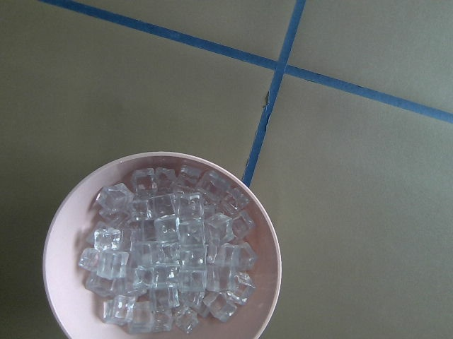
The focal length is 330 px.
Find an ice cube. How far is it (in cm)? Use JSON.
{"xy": [222, 308], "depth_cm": 33.0}
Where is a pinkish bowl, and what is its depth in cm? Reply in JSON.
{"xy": [74, 305], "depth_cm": 30.2}
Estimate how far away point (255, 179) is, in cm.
37.1
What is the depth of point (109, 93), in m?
0.36
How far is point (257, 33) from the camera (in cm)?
36.0
